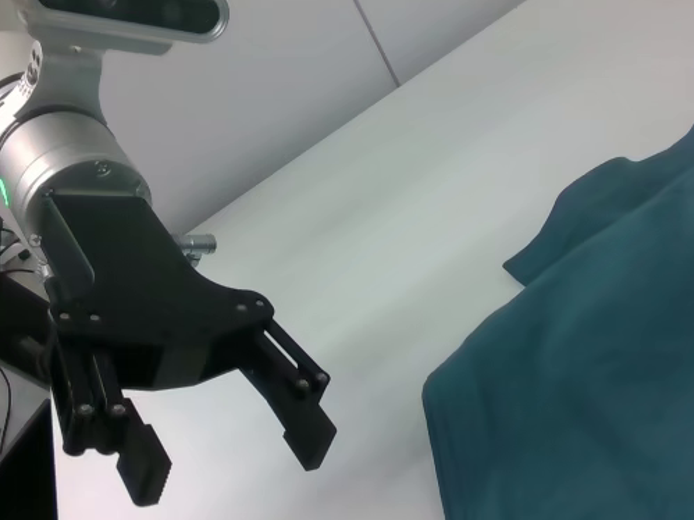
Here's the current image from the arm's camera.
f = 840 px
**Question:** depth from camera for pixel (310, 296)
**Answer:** Approx. 59.1 centimetres

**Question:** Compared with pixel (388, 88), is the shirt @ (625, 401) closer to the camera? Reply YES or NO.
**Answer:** YES

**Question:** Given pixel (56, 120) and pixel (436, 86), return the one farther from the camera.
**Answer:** Pixel (436, 86)

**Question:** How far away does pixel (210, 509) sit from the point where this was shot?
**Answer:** Approx. 45.7 centimetres

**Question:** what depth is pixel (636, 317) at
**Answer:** Approx. 40.2 centimetres

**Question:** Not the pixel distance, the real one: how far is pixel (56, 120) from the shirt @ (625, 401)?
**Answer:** Approx. 28.2 centimetres

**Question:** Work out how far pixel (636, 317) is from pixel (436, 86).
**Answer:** Approx. 43.2 centimetres

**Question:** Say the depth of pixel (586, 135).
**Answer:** Approx. 57.4 centimetres

